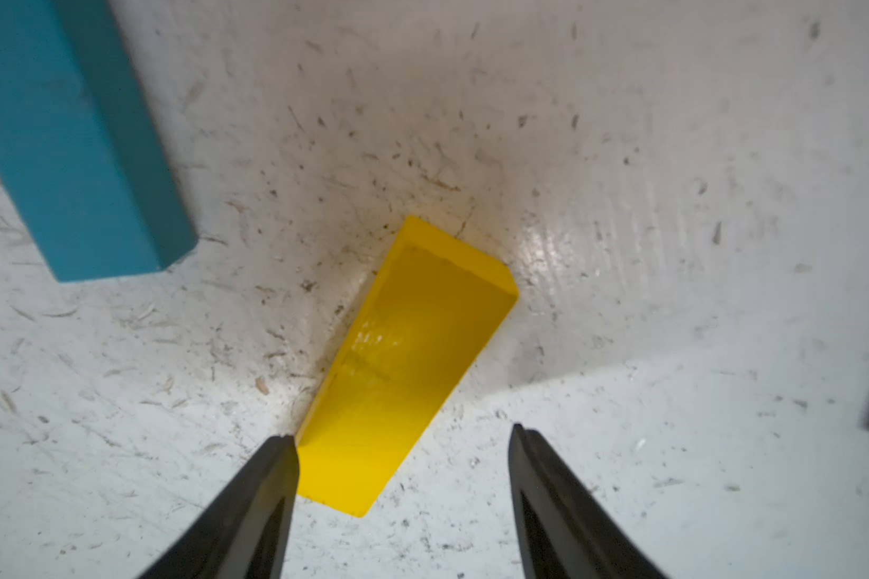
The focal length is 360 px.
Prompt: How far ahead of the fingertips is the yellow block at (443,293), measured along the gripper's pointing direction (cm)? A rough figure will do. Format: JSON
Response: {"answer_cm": 1}

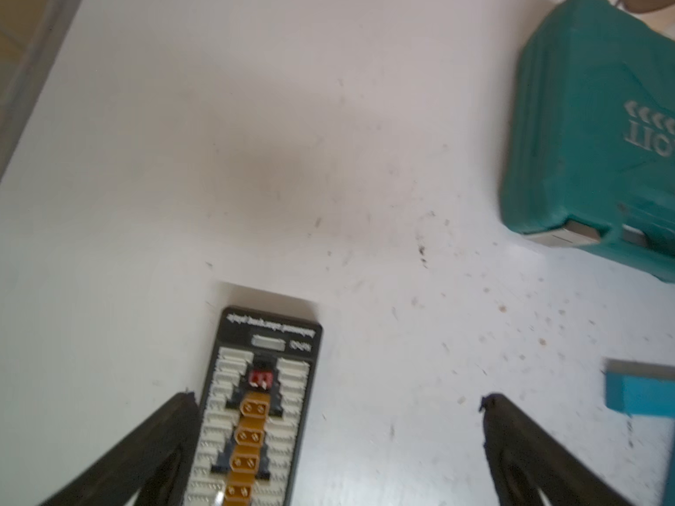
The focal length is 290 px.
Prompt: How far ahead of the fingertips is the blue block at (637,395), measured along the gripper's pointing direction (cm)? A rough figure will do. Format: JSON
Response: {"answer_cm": 10}

